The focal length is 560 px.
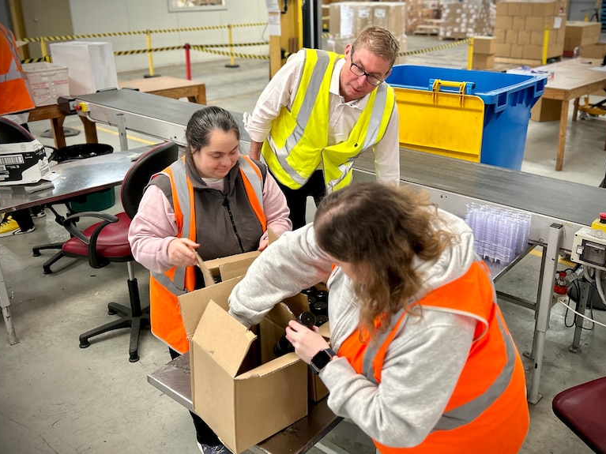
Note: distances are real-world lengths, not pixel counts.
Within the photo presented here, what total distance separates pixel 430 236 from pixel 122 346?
8.24 feet

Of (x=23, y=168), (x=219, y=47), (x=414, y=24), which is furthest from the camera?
(x=414, y=24)

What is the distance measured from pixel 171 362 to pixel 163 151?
4.97 ft

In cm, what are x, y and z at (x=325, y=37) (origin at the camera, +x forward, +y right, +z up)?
(1086, 43, 371)

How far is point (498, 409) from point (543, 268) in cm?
130

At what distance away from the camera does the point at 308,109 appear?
2.60m

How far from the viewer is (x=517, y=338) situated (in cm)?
320

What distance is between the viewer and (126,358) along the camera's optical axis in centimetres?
311

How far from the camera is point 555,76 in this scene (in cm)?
618

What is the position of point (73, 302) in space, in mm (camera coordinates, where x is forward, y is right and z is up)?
(3670, -1515, -500)

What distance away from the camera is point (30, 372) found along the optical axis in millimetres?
3002

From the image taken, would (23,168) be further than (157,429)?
Yes

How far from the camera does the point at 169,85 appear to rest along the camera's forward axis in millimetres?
6172

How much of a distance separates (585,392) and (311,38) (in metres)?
5.50

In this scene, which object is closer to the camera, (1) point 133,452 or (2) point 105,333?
(1) point 133,452

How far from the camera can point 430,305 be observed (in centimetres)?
117

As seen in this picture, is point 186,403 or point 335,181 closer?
point 186,403

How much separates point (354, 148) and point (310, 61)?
1.46 feet

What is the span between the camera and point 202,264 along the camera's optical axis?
1.85 m

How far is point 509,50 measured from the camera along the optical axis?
9.51 metres

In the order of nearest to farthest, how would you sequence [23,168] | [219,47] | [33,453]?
[33,453] → [23,168] → [219,47]

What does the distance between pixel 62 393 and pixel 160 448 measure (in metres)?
0.71

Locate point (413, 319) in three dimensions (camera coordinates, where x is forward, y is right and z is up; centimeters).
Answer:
(118, 23, -20)
